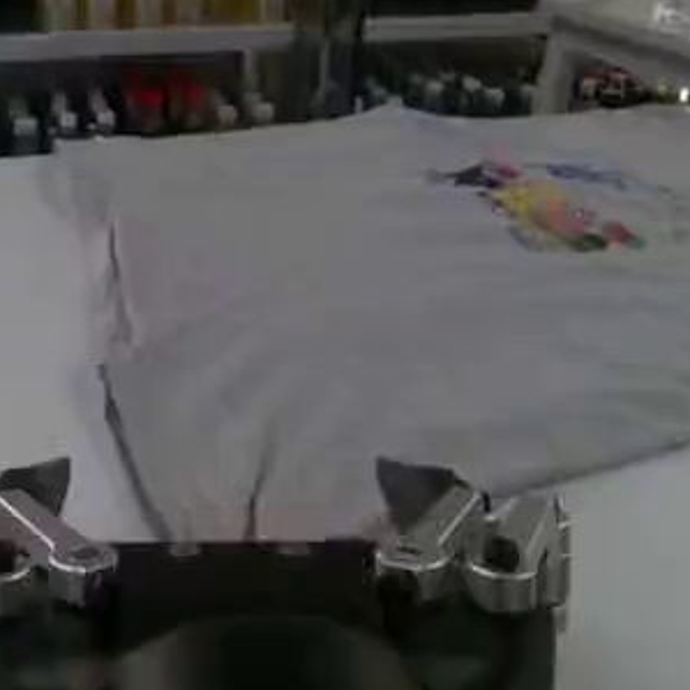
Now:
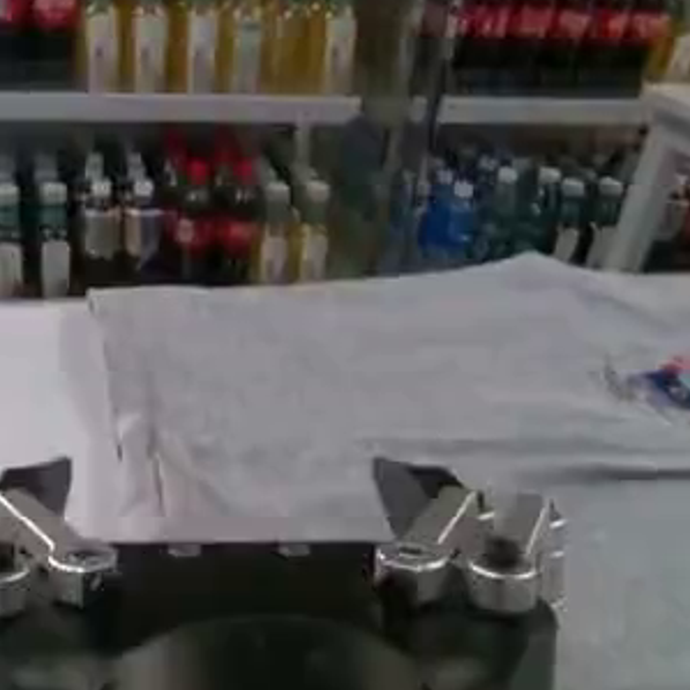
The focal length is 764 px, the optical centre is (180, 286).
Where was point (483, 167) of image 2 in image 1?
[412, 81]
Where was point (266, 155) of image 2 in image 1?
[219, 88]
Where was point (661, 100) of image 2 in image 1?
[555, 7]
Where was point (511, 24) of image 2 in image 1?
out of view
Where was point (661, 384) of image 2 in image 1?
[473, 177]
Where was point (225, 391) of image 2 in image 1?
[154, 193]
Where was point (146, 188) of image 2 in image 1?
[108, 117]
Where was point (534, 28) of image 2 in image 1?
out of view
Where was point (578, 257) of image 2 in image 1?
hidden
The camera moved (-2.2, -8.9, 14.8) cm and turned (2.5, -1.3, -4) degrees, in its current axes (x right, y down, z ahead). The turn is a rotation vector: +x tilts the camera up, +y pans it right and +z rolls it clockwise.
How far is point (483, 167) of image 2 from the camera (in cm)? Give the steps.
Match in image 1: (412, 81)
Lens distortion: small
Corrected for the turn = (412, 81) rotated by (-2.5, 1.3, 4) degrees = (441, 132)
Shift in x = 441 - 483 = -42 px
Pixels from centre = 441 - 180 = 261 px
Depth = (focal length * move right - pixels from centre * move ahead) / shift = (764 * (-2.2) - 261 * 14.8) / (-42) = (-1680.8 - 3862.8) / (-42) = -5543.6 / (-42) = 132.0 cm
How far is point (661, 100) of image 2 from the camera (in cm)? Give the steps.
Match in image 1: (555, 7)
Lens distortion: small
Corrected for the turn = (555, 7) rotated by (-2.5, 1.3, 4) degrees = (589, 68)
Shift in x = 589 - 661 = -72 px
Pixels from centre = 589 - 180 = 409 px
Depth = (focal length * move right - pixels from centre * move ahead) / shift = (764 * (-2.2) - 409 * 14.8) / (-72) = (-1680.8 - 6053.2) / (-72) = -7734 / (-72) = 107.4 cm
